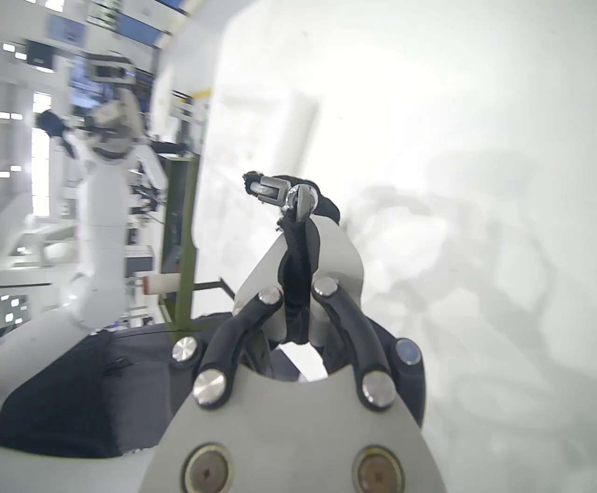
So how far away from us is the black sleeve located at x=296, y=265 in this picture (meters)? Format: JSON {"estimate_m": 0.117}
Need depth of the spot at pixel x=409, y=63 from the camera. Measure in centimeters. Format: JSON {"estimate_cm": 21.5}
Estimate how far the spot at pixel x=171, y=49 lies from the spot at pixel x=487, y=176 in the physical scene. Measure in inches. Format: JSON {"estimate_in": 224.7}
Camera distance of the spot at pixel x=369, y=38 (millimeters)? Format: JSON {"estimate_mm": 247}
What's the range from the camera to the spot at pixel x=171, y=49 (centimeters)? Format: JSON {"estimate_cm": 392.8}
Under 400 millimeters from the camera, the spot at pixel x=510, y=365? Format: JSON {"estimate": true}
